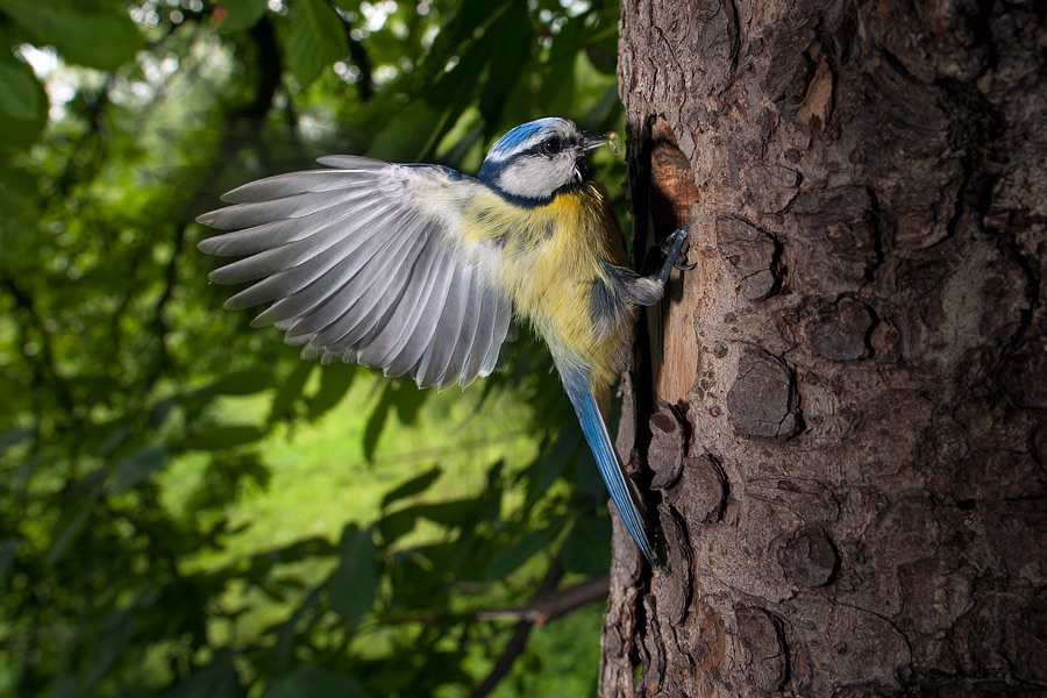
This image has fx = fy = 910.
- Is the width of the green leaf at (355, 575) above 90 millimetres? Answer in JSON.
- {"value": false}
- How far back from the lens is the green leaf at (355, 575) (millimeters)? Answer in JSON.
- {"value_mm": 747}
